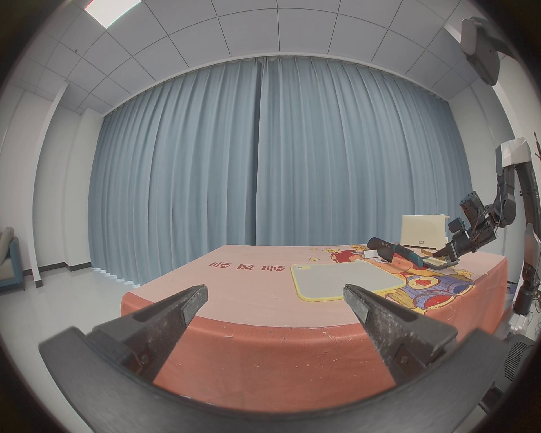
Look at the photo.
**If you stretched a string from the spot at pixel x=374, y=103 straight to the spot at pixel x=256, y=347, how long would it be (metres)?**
2.09 metres

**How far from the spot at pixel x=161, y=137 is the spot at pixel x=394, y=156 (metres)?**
2.55 metres

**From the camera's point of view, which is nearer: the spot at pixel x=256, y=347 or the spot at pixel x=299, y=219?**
The spot at pixel x=256, y=347

